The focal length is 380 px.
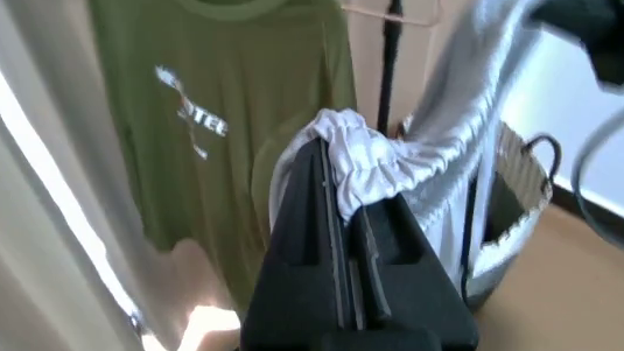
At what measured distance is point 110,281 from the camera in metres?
0.74

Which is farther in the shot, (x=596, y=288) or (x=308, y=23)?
(x=596, y=288)

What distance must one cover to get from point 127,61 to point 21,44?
0.12m

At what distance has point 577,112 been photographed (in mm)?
1219

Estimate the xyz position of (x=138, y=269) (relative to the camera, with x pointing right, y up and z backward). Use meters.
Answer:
(-0.352, -0.190, -0.765)

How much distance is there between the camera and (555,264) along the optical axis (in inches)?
45.88

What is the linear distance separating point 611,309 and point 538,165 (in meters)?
0.54

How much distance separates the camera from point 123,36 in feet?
1.49

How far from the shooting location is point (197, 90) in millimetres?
467

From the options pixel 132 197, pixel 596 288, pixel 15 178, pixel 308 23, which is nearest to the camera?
pixel 308 23

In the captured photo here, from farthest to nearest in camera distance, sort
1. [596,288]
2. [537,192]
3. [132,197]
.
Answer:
[596,288] → [537,192] → [132,197]

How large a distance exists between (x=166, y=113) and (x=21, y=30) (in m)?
0.19

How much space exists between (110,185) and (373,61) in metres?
0.64

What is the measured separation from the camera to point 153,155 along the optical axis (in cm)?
56.7

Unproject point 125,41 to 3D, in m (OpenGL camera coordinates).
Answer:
(-0.229, 0.165, -0.457)

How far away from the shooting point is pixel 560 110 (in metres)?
1.27

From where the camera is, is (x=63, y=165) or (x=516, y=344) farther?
(x=516, y=344)

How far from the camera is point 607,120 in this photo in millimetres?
1153

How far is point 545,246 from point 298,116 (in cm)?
112.1

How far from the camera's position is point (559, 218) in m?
1.29

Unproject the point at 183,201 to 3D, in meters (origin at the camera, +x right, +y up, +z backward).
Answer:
(-0.219, -0.043, -0.645)

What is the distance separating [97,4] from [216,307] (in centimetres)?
82.0

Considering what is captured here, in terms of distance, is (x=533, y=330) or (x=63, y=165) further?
(x=533, y=330)
